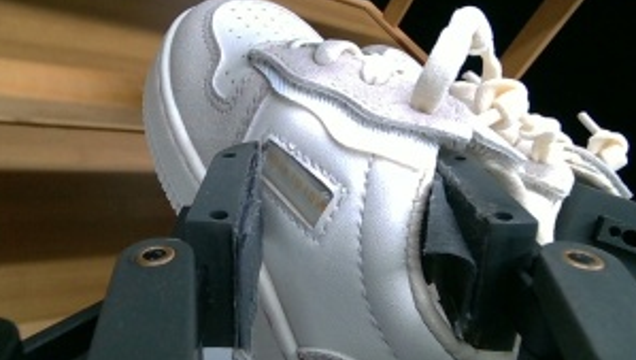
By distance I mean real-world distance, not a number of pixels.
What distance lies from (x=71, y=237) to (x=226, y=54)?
266 millimetres

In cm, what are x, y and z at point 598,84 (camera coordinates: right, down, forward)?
(64.5, -22.1, 107.3)

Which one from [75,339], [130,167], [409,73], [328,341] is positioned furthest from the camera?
[130,167]

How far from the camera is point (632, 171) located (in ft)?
3.381

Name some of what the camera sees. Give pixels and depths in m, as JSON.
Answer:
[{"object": "outer side wall", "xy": [307, 260], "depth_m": 0.090}]

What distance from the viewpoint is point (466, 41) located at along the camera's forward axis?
9.5 cm

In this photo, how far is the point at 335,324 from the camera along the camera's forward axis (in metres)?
0.087

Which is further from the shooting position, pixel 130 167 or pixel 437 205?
pixel 130 167

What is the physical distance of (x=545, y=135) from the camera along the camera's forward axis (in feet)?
0.434

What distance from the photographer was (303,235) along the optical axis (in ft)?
0.300

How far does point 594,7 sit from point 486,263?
123.1cm

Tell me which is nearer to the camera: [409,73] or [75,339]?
[75,339]

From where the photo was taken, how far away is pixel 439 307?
8.3cm

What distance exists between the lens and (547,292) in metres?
0.066

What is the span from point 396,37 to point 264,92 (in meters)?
0.348

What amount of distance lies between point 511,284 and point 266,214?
0.158 ft

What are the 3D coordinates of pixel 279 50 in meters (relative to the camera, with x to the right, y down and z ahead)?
(-0.010, -0.032, 0.114)

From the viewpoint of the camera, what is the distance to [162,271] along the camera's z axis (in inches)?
2.54
